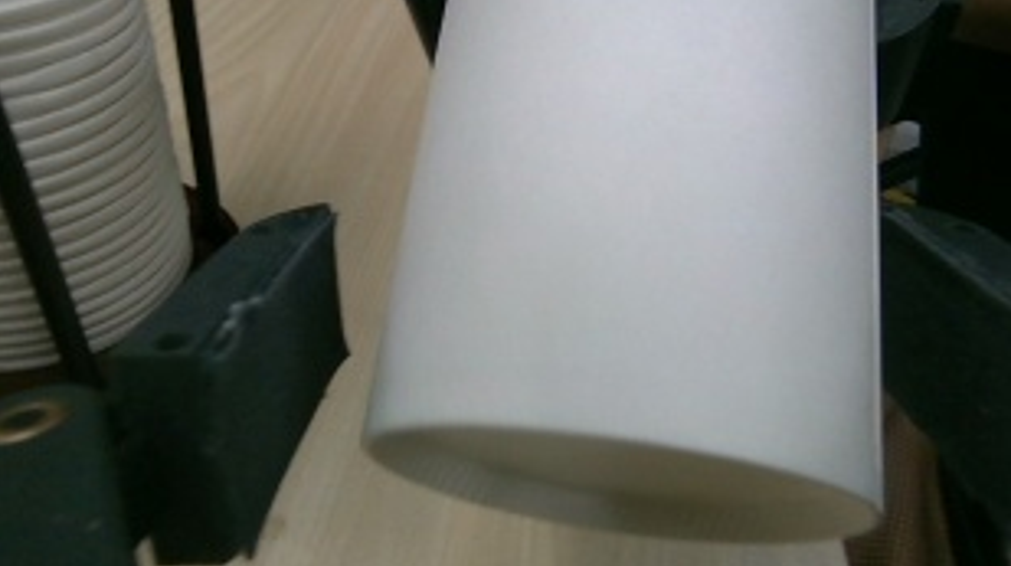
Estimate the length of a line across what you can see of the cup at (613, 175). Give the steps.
True size ≈ 5.2 cm
Endpoints: (413, 175), (875, 175)
Size in pixels = 875 - 413 = 462 px
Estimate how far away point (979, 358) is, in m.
0.072
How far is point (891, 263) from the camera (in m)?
0.084
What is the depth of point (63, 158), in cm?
15.7
